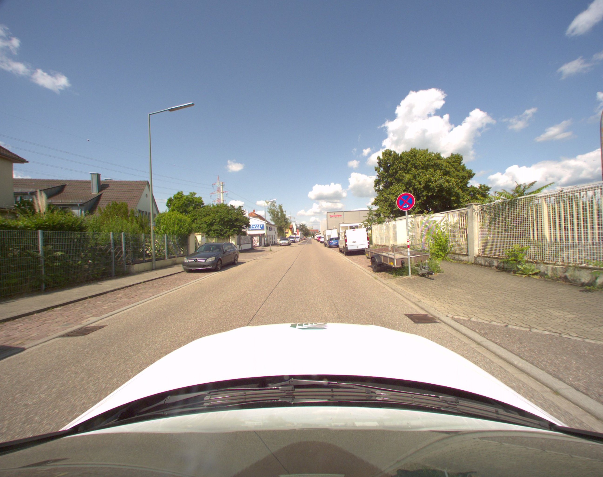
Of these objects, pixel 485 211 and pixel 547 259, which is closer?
pixel 547 259

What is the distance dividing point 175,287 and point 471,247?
1124 centimetres

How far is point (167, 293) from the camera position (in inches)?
281

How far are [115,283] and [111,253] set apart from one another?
7.37 feet

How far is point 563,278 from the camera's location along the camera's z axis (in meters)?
5.65

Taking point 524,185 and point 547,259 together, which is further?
point 524,185

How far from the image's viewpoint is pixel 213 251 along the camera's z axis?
39.5 feet

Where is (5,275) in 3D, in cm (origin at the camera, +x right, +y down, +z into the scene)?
(-875, 110, 659)

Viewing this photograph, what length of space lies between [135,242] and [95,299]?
19.6 feet

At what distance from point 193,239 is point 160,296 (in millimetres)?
10874

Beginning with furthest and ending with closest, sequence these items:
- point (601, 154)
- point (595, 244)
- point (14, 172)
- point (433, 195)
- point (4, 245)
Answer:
point (433, 195)
point (14, 172)
point (601, 154)
point (4, 245)
point (595, 244)

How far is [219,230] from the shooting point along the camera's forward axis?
2513cm

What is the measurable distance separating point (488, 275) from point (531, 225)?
1974mm

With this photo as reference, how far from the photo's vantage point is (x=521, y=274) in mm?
6616

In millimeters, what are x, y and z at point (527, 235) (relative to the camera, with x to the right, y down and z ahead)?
(6939, -57, 7050)

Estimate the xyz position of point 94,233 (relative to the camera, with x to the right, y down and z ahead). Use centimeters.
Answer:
(-972, -17, 1037)

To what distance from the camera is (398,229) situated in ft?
54.4

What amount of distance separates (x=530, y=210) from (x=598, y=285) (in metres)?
2.76

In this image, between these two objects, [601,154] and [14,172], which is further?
[14,172]

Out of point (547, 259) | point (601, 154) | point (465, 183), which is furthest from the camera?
point (465, 183)

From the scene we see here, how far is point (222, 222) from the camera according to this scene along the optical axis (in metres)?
25.1

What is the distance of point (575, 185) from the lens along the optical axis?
5.48 m

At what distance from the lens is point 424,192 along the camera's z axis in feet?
80.8
